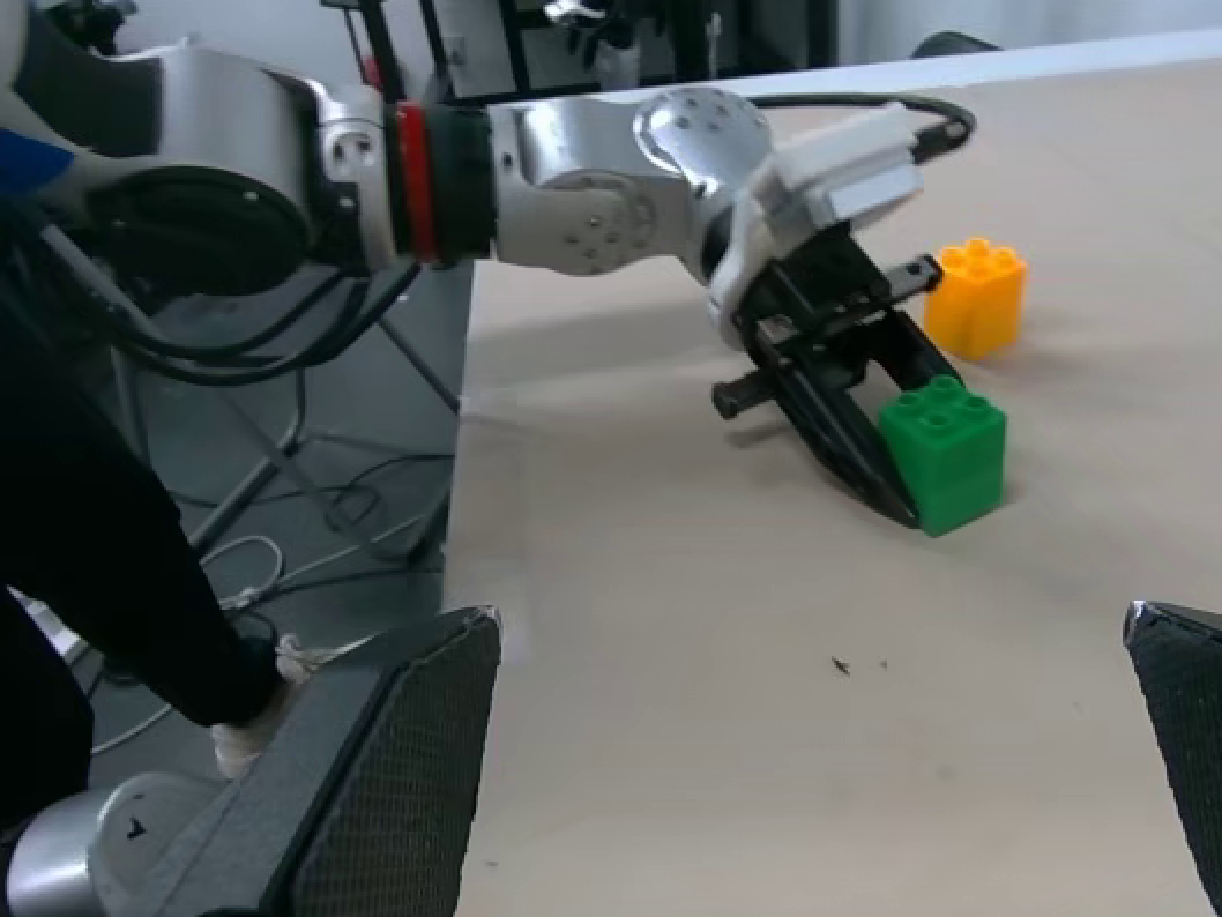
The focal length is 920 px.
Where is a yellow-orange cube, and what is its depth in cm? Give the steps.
Position in the image: (973, 294)
Endpoints: (966, 361), (984, 237)
Size in the image = √((984 − 966)² + (361 − 237)²) = 125 px
Physical size ≈ 5.3 cm
Depth = focal length × physical size / size in the image = 920 × 5.3 / 125 = 39.0 cm
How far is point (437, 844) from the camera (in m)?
0.08
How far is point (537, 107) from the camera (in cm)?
34.6
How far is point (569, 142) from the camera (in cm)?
33.7
